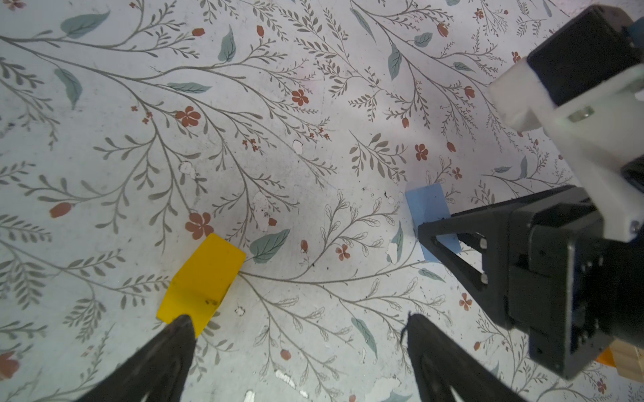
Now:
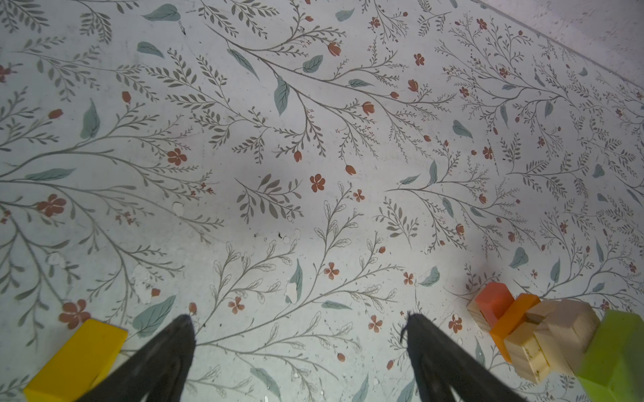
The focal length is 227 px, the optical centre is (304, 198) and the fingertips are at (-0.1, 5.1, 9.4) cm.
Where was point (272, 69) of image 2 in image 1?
[388, 35]
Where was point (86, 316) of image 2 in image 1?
[209, 229]
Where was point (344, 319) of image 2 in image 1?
[438, 290]
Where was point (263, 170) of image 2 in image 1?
[374, 129]
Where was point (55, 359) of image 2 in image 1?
[188, 264]
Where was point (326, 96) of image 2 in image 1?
[433, 72]
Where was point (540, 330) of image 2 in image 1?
out of view
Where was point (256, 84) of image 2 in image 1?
[373, 46]
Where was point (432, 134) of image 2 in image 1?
[524, 131]
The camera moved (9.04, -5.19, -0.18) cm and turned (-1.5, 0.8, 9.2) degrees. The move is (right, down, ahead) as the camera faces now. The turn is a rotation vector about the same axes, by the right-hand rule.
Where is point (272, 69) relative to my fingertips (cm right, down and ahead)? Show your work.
In image 1: (388, 35)
Lens distortion: small
Without the rotation = (388, 35) rotated by (1.5, -0.8, -9.2) degrees = (358, 15)
Disparity in x = 358 - 272 = 86 px
Pixels from centre = 358 - 304 = 54 px
Depth = (focal length * move right - pixels from centre * move ahead) / disparity = (227 * 9.04 - 54 * (-0.18)) / 86 = (2052.08 - (-9.72)) / 86 = 2061.8 / 86 = 24.0 cm
Right of the camera: about -3.3 cm
Down from the camera: about -12.8 cm
From the fingertips = (right, down, depth) - fingertips = (-3.3, -12.8, 24.0) - (-0.1, 5.1, 9.4) = (-3.2, -17.9, 14.6) cm
Between the fingers? no
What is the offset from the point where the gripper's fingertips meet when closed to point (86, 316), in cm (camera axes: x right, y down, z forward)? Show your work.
In image 1: (209, 229)
Lens distortion: small
Without the rotation = (209, 229) rotated by (1.5, -0.8, -9.2) degrees = (211, 238)
Disparity in x = 211 - 86 = 125 px
Pixels from centre = 211 - 304 = -93 px
Depth = (focal length * move right - pixels from centre * move ahead) / disparity = (227 * 9.04 - (-93) * (-0.18)) / 125 = (2052.08 - 16.74) / 125 = 2035.34 / 125 = 16.3 cm
Right of the camera: about -15.7 cm
Down from the camera: about 7.9 cm
From the fingertips = (right, down, depth) - fingertips = (-15.7, 7.9, 16.3) - (-0.1, 5.1, 9.4) = (-15.6, 2.8, 6.9) cm
Between the fingers? no
